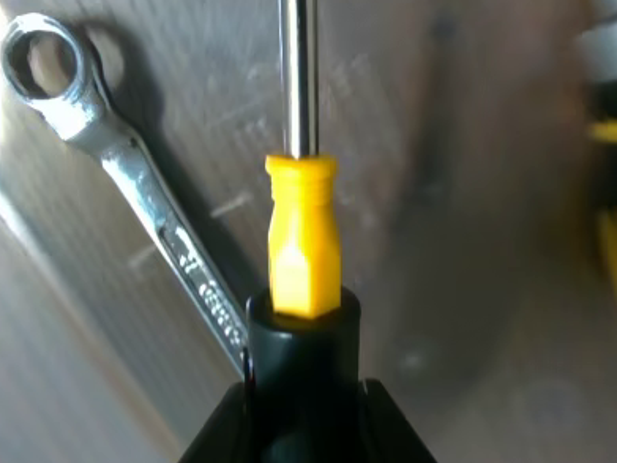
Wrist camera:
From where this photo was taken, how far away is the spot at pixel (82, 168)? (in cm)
12.6 cm
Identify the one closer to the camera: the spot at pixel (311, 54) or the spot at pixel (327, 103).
the spot at pixel (311, 54)
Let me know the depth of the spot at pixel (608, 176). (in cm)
11.7 cm
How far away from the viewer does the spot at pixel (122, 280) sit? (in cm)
13.8 cm
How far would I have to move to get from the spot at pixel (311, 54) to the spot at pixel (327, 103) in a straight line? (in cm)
4.4 cm
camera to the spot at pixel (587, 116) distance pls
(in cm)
11.9 cm
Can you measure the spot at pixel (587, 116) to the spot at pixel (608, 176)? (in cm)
1.5 cm
